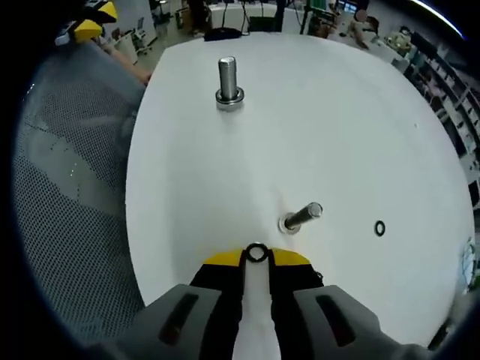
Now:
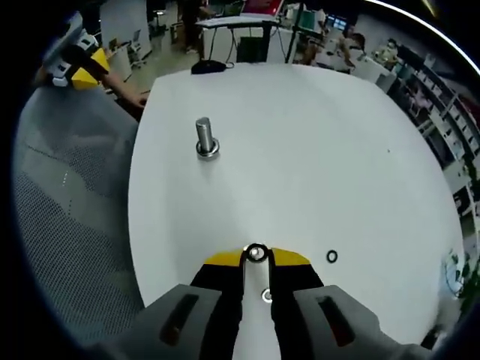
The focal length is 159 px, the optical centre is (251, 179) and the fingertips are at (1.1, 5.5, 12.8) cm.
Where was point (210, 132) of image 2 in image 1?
[234, 75]
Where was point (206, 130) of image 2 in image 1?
[230, 71]
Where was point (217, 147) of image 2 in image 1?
[241, 96]
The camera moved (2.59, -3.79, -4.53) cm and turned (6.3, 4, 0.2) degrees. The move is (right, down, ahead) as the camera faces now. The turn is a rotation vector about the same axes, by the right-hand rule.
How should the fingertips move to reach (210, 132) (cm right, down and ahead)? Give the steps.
In image 1: (234, 75)
Lens distortion: too large to triangulate
Depth by eye ≈ 21.1 cm
Right of the camera ≈ -5.8 cm
Down from the camera ≈ -6.6 cm
From the fingertips = (right, down, depth) - fingertips = (-5.8, -6.6, 21.1) - (1.1, 5.5, 12.8) = (-6.9, -12.1, 8.3) cm
Would closing now pinch that exact spot? no
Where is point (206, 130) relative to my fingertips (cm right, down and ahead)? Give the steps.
In image 1: (230, 71)
Lens distortion: too large to triangulate
Depth by eye ≈ 20.2 cm
Right of the camera ≈ -6.1 cm
Down from the camera ≈ -6.6 cm
From the fingertips = (right, down, depth) - fingertips = (-6.1, -6.6, 20.2) - (1.1, 5.5, 12.8) = (-7.2, -12.1, 7.4) cm
Would closing now pinch that exact spot? no
